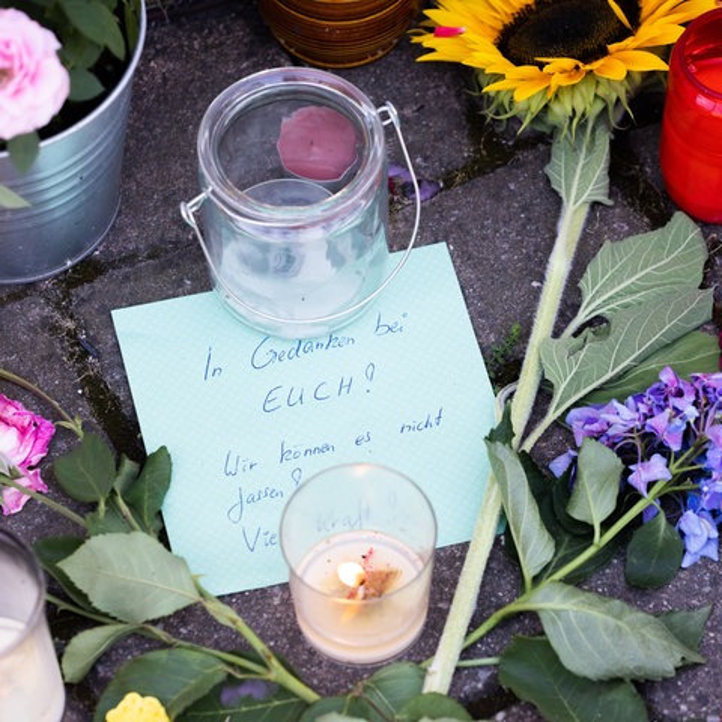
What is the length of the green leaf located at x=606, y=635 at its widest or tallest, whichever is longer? 66 millimetres
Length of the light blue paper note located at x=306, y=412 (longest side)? 142 millimetres
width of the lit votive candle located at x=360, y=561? 55 millimetres
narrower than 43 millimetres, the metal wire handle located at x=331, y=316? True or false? false
